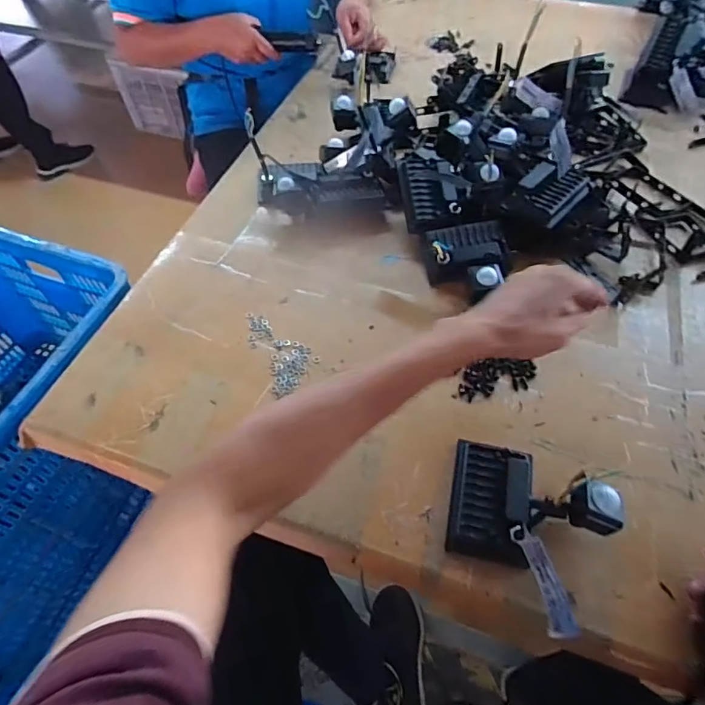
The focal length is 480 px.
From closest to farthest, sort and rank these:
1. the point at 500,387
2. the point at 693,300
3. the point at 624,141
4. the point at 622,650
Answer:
the point at 622,650 → the point at 500,387 → the point at 693,300 → the point at 624,141

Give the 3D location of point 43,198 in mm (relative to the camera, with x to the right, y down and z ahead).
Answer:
(-1427, -710, 2236)

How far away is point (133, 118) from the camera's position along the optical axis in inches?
84.40

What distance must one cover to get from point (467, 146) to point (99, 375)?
538 millimetres

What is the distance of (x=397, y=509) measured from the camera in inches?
18.34

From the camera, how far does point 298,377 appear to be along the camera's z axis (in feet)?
1.794

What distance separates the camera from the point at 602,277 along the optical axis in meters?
0.638

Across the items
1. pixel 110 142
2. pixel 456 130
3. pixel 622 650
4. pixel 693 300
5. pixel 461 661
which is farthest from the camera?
pixel 110 142

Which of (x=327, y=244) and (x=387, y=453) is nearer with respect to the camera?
(x=387, y=453)

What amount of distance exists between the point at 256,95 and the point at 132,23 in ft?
0.862

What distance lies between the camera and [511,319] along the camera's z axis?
1.266 feet

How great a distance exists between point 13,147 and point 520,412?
7.988 ft

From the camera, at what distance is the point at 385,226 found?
684 millimetres

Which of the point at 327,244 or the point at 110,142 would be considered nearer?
the point at 327,244

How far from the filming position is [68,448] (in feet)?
1.641

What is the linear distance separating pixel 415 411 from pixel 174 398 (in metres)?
0.262

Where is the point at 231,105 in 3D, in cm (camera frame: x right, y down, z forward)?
(-26.6, -54.3, 106.3)

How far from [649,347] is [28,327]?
115.4 cm

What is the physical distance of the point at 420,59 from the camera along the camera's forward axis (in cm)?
91.9

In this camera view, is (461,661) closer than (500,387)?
No

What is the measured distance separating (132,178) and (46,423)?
205.1cm

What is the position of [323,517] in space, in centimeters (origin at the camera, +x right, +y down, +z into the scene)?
(-2.8, 15.9, 46.6)

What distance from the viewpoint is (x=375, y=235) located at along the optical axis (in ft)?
2.225
